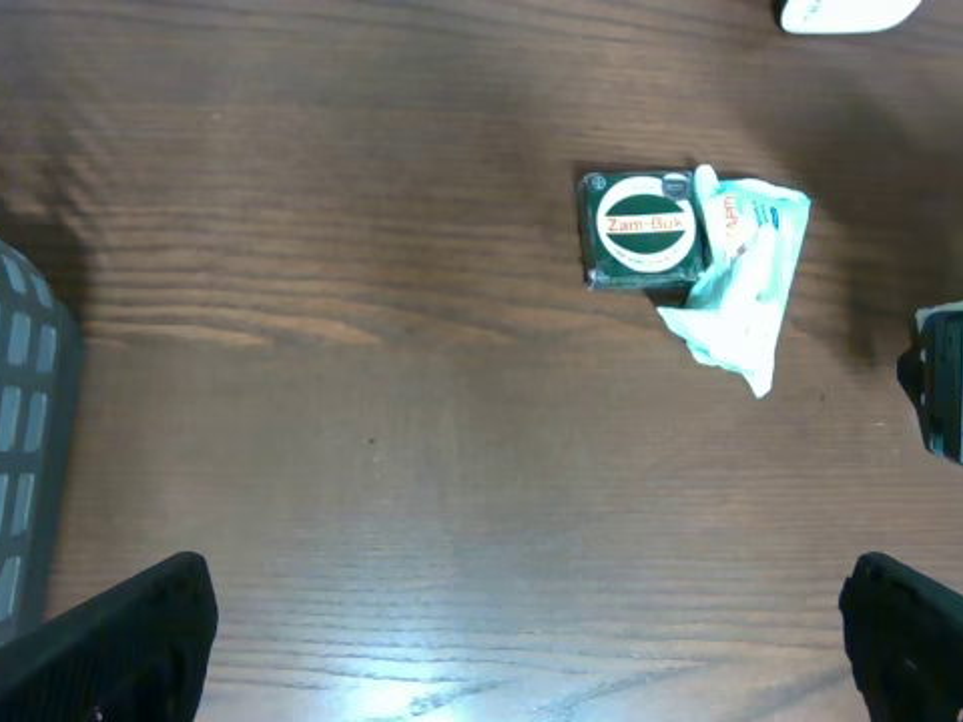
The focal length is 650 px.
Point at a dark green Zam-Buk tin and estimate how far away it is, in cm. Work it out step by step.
Position in the image: (640, 229)
Edges: (582, 232), (698, 228)
Size in pixels = √((698 − 582)² + (232 − 228)²) = 116 px
Actual size ≈ 6.5 cm
Depth = focal length × actual size ÷ size in pixels = 650 × 6.5 ÷ 116 = 36.4 cm
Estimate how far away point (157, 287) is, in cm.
35.6
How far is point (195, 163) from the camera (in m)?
0.37
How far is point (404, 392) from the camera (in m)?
0.36
